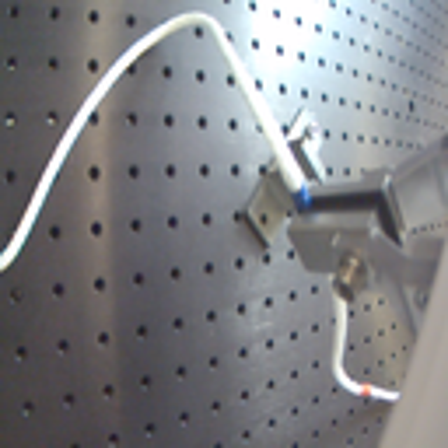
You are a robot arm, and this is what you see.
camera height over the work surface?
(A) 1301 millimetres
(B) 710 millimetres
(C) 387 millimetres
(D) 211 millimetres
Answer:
(D) 211 millimetres
